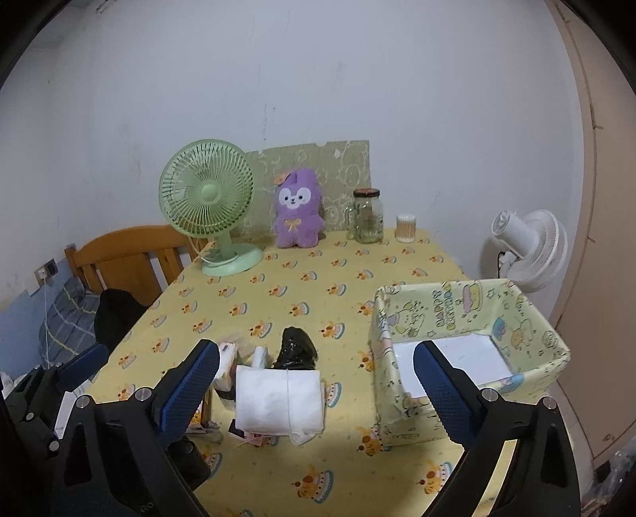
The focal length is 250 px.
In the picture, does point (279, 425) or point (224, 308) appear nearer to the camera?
point (279, 425)

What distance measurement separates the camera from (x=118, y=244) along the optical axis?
0.758 metres

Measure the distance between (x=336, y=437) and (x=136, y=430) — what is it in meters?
0.219

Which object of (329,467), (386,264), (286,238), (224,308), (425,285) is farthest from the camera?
(286,238)

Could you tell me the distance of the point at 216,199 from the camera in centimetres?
44.9

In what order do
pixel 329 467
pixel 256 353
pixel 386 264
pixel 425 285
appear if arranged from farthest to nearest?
pixel 386 264 → pixel 256 353 → pixel 425 285 → pixel 329 467

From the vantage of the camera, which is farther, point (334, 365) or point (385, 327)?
point (334, 365)

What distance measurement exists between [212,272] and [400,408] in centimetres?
54.4

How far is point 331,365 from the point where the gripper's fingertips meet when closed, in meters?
0.193

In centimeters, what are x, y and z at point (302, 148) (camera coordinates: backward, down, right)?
(-63.6, -36.1, -3.9)

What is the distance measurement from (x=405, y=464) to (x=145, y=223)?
0.997m

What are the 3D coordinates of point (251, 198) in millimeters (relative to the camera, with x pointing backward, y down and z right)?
(-514, -168, -143)

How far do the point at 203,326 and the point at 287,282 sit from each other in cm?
19.1

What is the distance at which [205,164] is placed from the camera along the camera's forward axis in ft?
1.368

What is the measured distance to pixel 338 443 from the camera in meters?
0.205

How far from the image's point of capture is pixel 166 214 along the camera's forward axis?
0.429m

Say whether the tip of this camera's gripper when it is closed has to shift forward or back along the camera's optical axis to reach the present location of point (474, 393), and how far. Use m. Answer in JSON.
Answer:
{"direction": "back", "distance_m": 0.063}

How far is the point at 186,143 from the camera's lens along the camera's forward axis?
0.620m

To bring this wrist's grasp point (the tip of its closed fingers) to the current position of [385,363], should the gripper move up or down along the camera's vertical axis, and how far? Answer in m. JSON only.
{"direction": "down", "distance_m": 0.036}

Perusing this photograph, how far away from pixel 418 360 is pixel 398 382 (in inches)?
2.67

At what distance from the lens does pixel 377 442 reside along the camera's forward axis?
20.0 centimetres

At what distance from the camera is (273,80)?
0.532 metres

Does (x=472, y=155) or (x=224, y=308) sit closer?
(x=224, y=308)

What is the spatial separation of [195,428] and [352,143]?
0.725 metres

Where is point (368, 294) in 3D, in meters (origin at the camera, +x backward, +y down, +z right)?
(-0.433, 0.037, 0.094)

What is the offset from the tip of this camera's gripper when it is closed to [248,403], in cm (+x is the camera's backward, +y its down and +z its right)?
(-8.1, 9.0, -6.7)

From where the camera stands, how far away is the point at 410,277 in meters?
0.468
